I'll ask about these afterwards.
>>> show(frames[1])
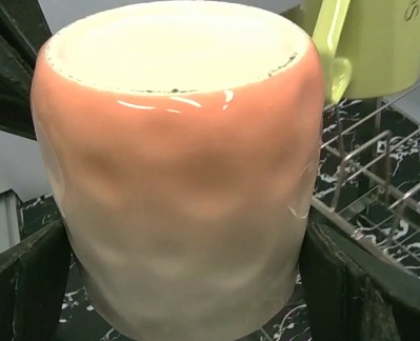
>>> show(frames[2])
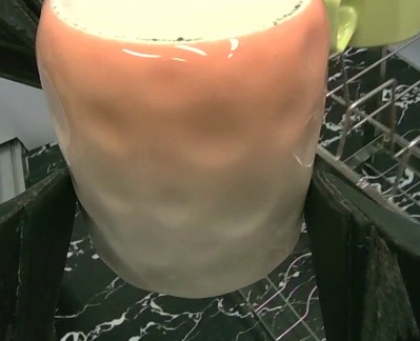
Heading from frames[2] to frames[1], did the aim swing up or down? up
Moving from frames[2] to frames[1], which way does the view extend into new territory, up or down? up
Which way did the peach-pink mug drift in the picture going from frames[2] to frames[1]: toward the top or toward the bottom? toward the bottom
